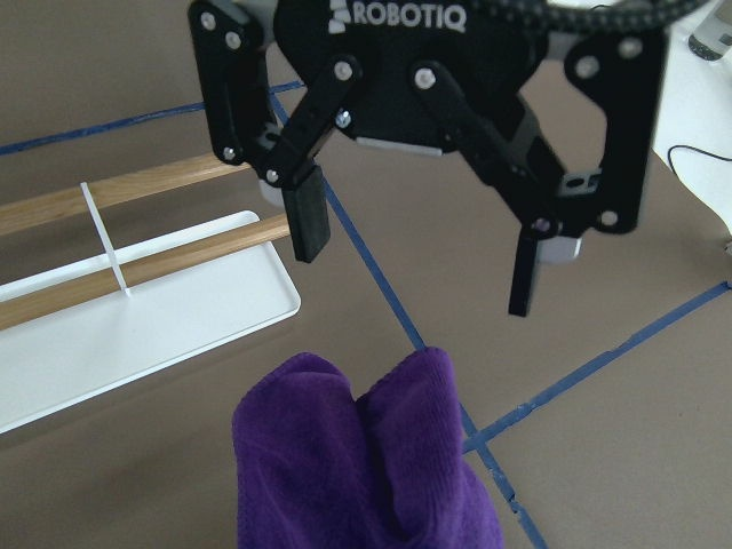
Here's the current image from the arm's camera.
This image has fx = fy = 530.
The distance from the camera to the point at (596, 334) is 19.6 inches.
The estimated distance from the point at (634, 483) to the point at (311, 31) is 17.4 inches.
Straight-line distance, the point at (63, 164) to the point at (203, 124): 5.1 inches.
Between the point at (178, 253) and the point at (203, 124), the one more in the foreground is the point at (178, 253).
Seen from the camera, the point at (132, 380) lies at a depth of 15.5 inches.
As the crow flies, the point at (596, 334) to the point at (132, 380) is 15.9 inches.
